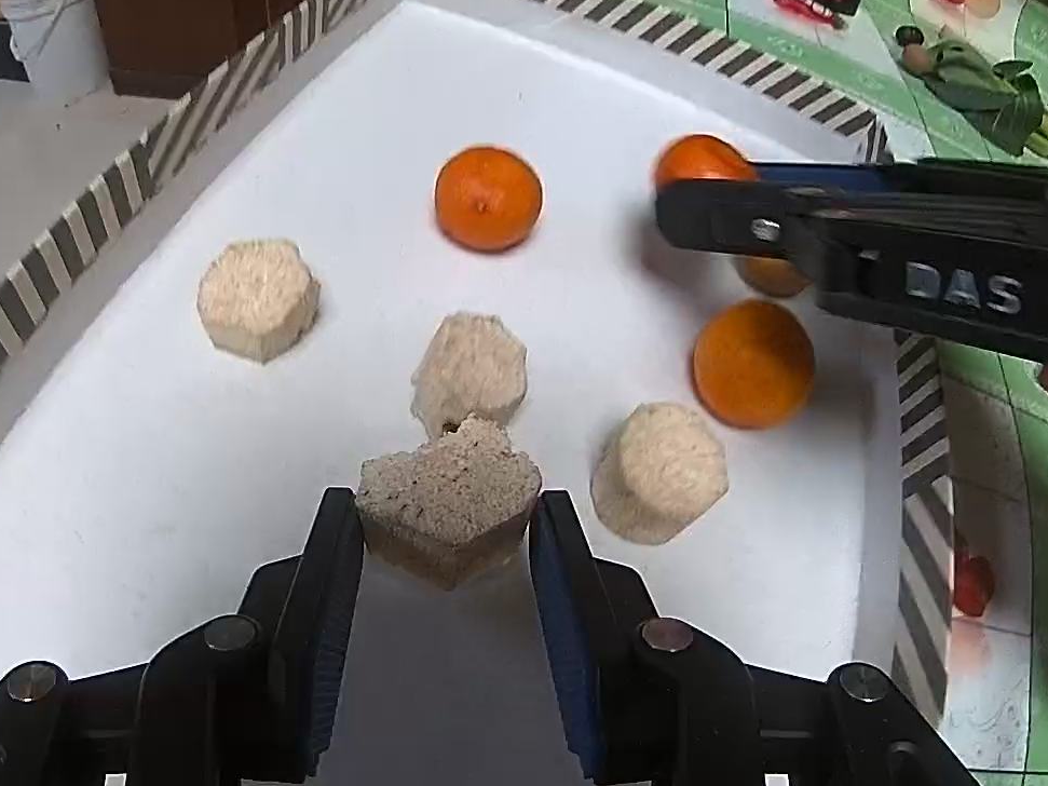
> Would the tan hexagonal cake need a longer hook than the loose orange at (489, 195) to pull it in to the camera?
no
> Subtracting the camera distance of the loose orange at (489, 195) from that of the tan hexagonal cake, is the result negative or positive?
negative
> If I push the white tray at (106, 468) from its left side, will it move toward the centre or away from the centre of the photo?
toward the centre
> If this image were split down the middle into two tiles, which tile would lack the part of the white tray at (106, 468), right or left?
right
